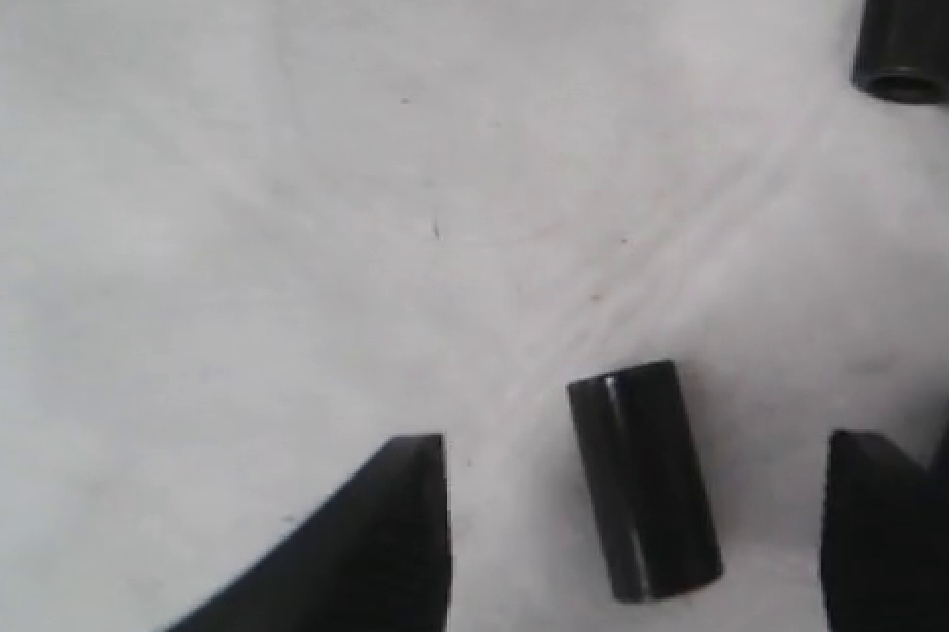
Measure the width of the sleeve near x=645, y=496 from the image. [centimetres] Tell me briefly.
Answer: To grasp the sleeve near x=645, y=496, the gripper must open about 1.7 centimetres.
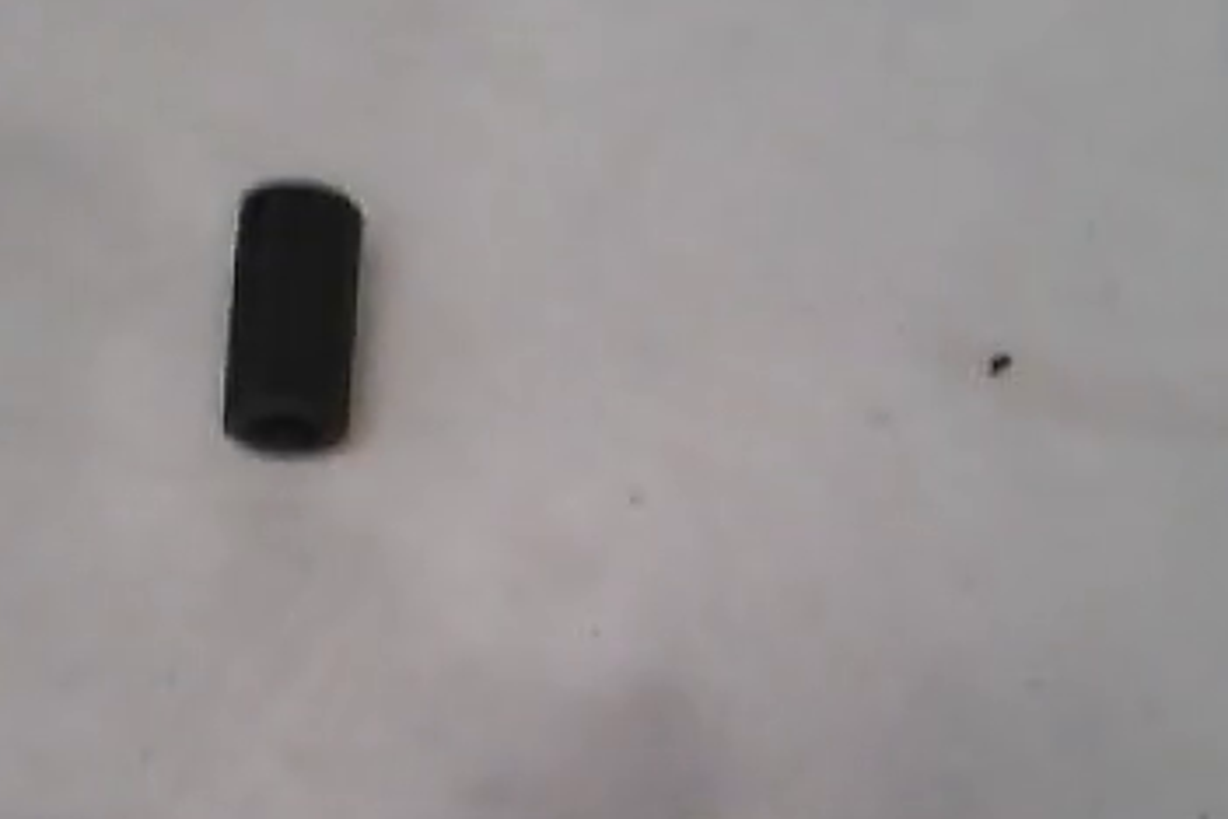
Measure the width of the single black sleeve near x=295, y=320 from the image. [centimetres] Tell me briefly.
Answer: To grasp the single black sleeve near x=295, y=320, the gripper must open about 1.8 centimetres.
